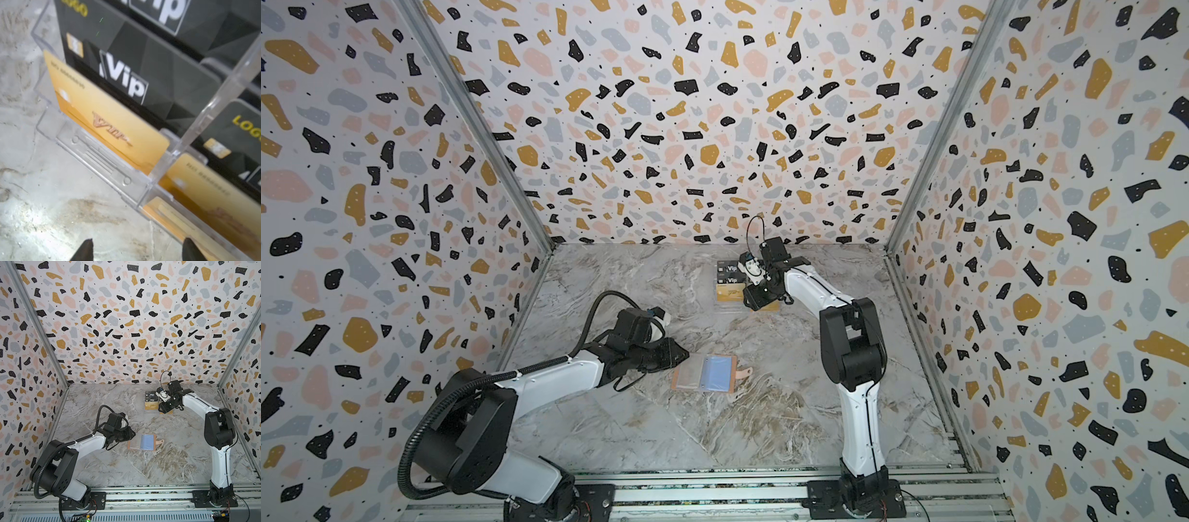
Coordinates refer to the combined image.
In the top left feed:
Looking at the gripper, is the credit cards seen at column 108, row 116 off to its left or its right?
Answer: left
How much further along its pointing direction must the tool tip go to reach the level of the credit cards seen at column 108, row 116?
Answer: roughly 4.0 centimetres
